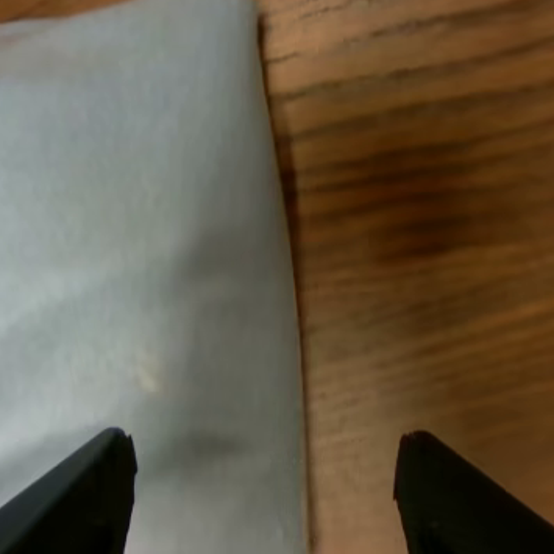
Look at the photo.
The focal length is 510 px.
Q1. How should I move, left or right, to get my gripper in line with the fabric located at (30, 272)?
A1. left

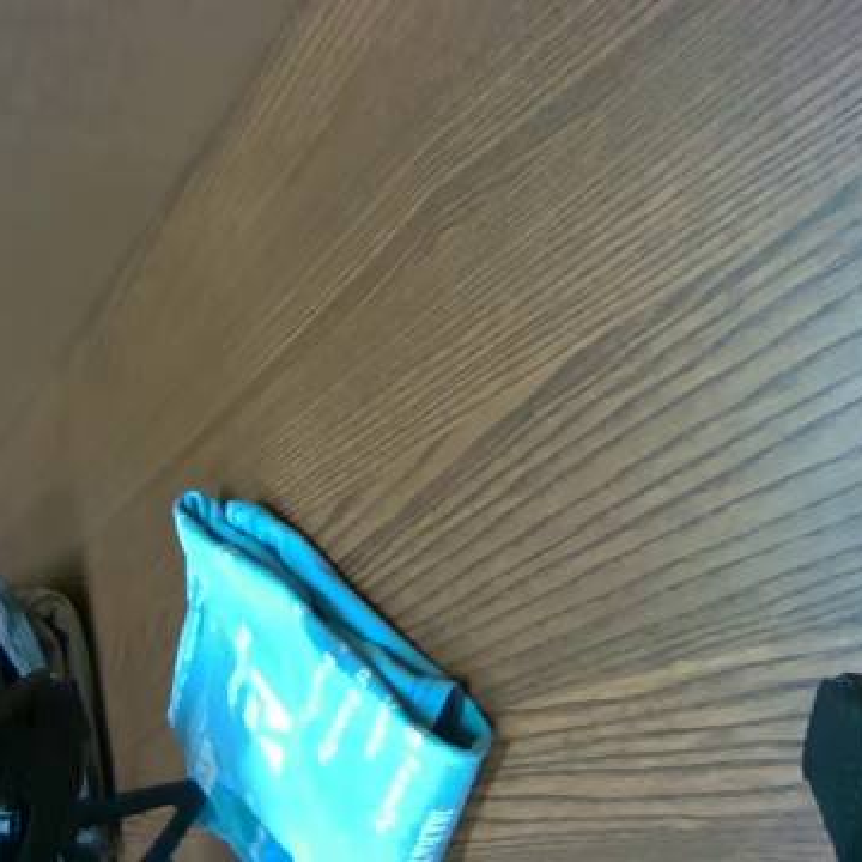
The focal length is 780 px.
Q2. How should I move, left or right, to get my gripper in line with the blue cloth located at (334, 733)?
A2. left

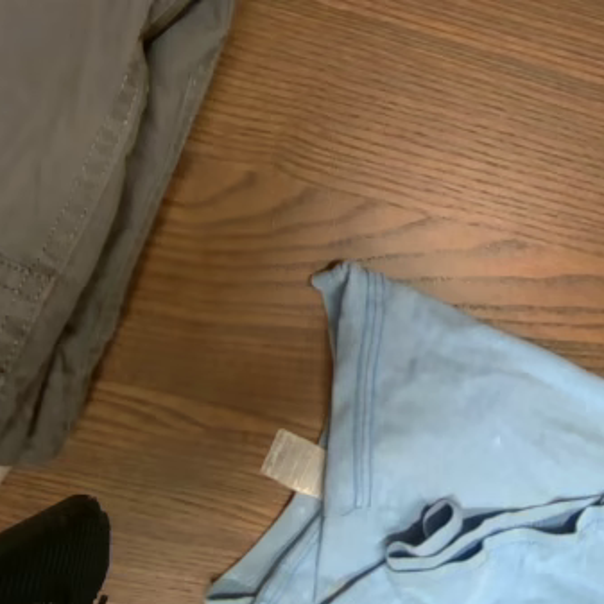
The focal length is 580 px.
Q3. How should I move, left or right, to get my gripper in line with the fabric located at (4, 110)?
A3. left

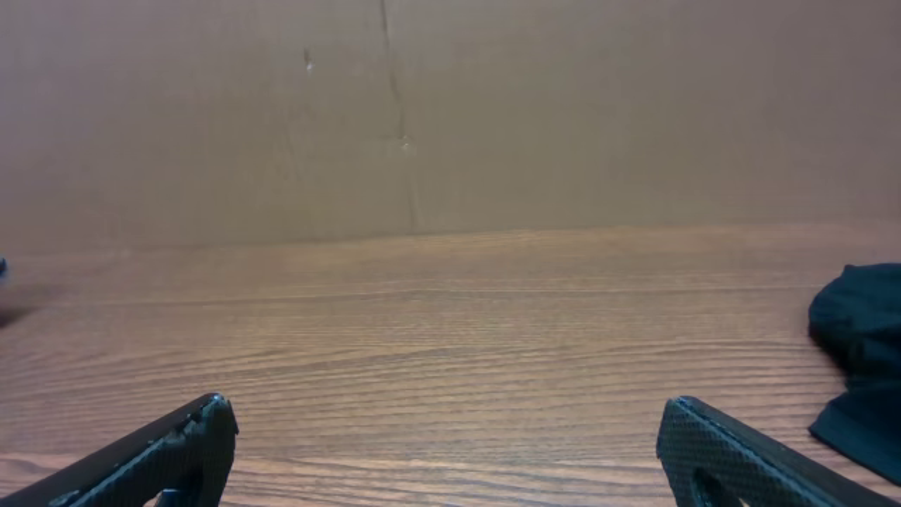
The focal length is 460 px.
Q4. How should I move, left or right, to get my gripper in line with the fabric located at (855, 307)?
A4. right

